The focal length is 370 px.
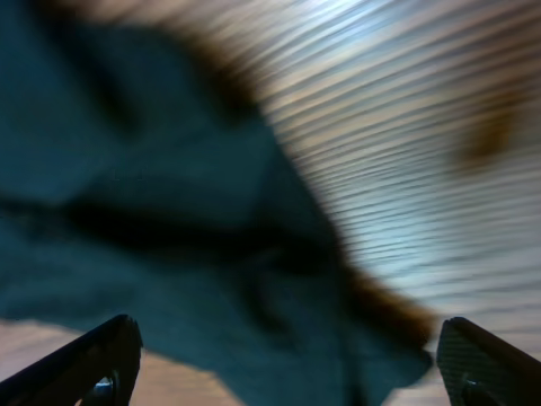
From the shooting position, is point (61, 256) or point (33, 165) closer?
point (33, 165)

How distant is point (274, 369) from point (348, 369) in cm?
4.2

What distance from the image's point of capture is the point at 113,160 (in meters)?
0.163

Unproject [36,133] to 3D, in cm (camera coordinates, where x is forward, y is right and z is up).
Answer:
(17.0, -10.5, 3.1)

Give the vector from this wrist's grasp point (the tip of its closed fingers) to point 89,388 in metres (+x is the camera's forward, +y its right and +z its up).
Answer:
(-0.020, -0.041, -0.003)

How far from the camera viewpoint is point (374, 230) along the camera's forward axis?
0.136 m

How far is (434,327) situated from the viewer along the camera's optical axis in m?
0.148

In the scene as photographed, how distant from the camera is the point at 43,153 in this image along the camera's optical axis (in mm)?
175

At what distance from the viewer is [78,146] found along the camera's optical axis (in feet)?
0.542

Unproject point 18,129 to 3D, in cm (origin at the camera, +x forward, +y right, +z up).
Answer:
(17.2, -11.5, 3.4)

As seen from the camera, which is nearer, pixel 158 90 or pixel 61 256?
pixel 158 90

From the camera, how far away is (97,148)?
16.3 cm

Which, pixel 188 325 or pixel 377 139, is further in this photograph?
pixel 188 325

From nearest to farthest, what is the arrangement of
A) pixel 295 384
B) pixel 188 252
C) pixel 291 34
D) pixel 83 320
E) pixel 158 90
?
pixel 291 34 < pixel 158 90 < pixel 188 252 < pixel 295 384 < pixel 83 320

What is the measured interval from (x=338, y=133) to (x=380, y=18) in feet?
0.121

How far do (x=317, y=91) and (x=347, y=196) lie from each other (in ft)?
0.129

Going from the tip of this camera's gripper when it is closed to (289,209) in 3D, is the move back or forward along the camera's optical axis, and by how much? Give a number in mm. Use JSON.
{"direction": "forward", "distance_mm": 50}

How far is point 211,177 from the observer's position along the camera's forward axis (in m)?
0.150

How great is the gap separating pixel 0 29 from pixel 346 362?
206 mm

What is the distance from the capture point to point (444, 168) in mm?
115

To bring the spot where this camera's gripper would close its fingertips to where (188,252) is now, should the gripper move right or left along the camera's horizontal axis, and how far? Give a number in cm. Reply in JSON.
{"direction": "left", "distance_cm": 4.3}

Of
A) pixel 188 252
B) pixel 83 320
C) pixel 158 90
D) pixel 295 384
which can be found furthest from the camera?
pixel 83 320

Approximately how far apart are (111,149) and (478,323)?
0.549 ft

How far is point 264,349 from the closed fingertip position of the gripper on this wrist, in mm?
104

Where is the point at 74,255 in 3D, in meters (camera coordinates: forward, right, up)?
(0.207, -0.108, -0.029)

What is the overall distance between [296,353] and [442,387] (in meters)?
0.069

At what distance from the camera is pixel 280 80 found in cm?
12.2
